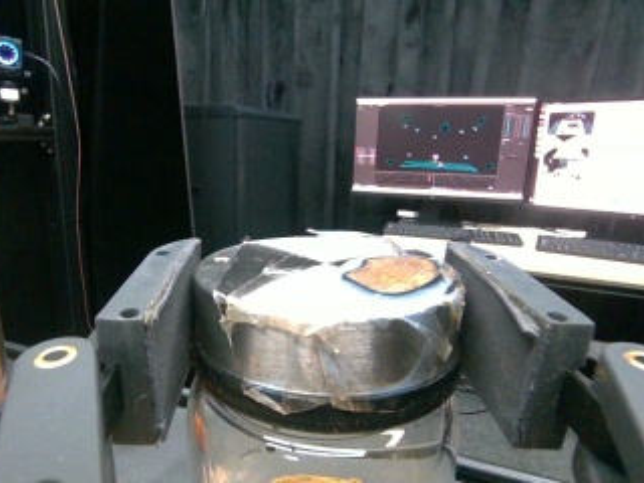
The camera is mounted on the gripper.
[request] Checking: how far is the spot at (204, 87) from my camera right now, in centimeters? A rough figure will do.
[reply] About 222 centimeters from the camera.
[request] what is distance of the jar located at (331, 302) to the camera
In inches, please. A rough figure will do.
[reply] 3 inches or so.
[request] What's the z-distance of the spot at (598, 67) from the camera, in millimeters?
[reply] I'd estimate 1830 millimeters.
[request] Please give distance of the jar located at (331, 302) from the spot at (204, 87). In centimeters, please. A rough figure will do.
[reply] They're about 237 centimeters apart.
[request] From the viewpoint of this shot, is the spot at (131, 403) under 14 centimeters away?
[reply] Yes.
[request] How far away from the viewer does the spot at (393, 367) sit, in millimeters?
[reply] Around 76 millimeters.
